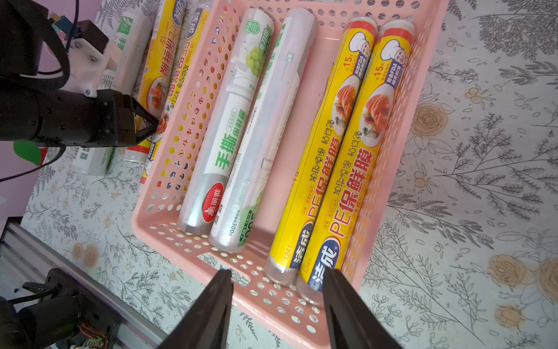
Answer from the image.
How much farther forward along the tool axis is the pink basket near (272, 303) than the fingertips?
About 2.2 inches.
